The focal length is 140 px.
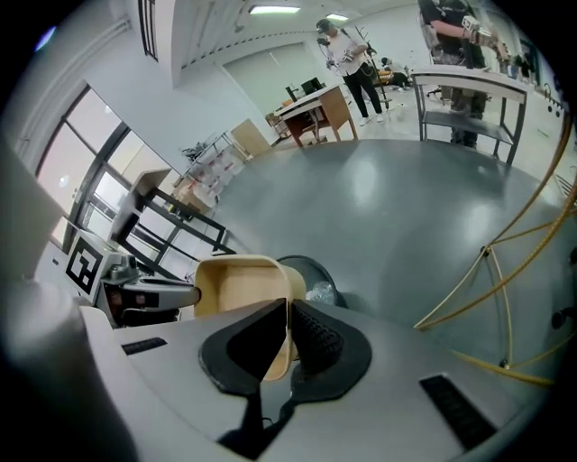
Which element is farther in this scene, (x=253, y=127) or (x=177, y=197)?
(x=253, y=127)

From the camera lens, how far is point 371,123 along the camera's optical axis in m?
1.653

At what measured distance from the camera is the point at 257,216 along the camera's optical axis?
1.096m

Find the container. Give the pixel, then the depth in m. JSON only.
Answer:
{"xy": [242, 283], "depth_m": 0.156}

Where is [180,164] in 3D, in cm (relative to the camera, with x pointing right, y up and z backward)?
(-220.8, 140.6, -216.6)

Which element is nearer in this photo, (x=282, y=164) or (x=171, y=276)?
(x=171, y=276)

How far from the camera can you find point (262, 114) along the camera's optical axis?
9.104 ft

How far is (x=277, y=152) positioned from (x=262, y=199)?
3.535 ft

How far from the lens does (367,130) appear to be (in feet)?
5.238

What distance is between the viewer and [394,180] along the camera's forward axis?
585 millimetres

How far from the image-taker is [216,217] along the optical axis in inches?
64.84

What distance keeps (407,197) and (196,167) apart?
2950 mm

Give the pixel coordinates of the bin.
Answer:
[310,270]

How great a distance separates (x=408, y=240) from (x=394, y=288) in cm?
19.5

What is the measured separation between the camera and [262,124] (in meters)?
2.882

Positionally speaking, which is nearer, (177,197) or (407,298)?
(407,298)

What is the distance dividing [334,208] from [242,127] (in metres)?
3.238

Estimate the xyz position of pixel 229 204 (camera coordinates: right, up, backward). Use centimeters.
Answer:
(-76.8, 37.7, -164.4)

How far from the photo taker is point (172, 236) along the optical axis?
8.744 feet
